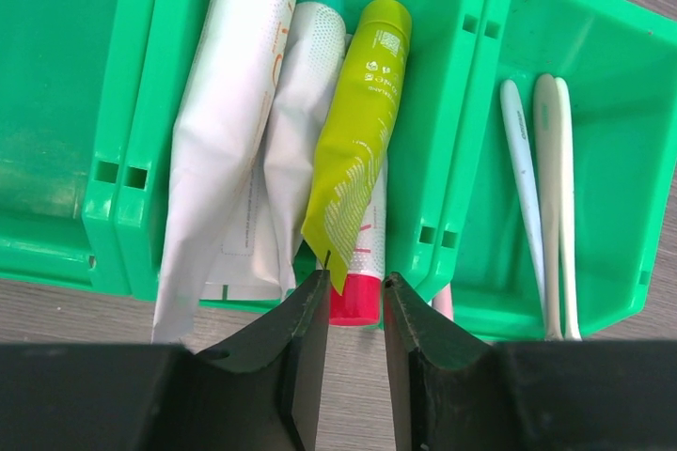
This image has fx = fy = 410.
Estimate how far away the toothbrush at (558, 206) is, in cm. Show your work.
Physical size ≈ 1.8 cm
Edge pixels: (541, 208), (573, 206)
Size in the image = √((573 − 541)² + (208 − 206)²) = 32 px
Depth = focal length × physical size ÷ size in the image = 410 × 1.8 ÷ 32 = 23.1 cm
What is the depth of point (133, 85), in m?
0.14
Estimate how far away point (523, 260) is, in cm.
27.0
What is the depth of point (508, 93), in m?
0.24
